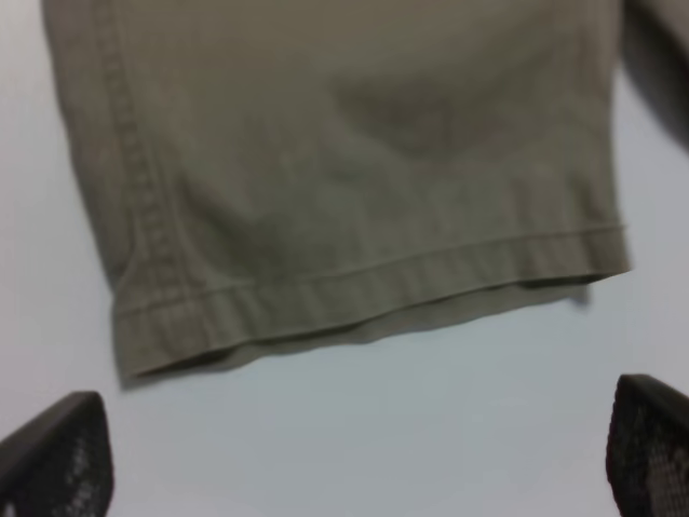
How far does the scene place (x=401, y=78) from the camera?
265 millimetres

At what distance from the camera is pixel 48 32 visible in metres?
0.23

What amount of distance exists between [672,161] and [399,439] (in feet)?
0.70

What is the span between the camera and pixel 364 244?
0.855ft

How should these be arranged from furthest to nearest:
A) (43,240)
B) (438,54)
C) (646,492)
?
(438,54) → (43,240) → (646,492)

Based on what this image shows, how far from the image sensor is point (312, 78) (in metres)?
0.25

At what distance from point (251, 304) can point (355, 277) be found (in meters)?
0.04

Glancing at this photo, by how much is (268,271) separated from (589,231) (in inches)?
6.09

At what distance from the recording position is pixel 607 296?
32.6 cm

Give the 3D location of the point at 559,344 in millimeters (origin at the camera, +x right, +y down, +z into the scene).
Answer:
(102, 41, 311)

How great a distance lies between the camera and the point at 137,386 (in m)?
0.23

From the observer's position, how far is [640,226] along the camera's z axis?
338 mm

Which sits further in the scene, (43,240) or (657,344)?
(657,344)

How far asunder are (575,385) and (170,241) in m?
0.20

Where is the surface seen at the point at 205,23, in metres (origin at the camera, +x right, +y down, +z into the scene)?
(-0.052, -0.088, 0.245)

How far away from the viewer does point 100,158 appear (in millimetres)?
229

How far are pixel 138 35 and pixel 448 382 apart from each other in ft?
0.61

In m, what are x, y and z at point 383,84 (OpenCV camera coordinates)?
(0.016, -0.070, 0.262)

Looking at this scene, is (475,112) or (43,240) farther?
(475,112)

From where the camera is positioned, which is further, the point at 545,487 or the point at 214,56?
the point at 545,487

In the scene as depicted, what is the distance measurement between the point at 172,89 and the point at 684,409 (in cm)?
19.7

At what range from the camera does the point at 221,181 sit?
0.23 meters

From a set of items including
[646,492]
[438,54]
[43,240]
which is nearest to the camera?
[646,492]
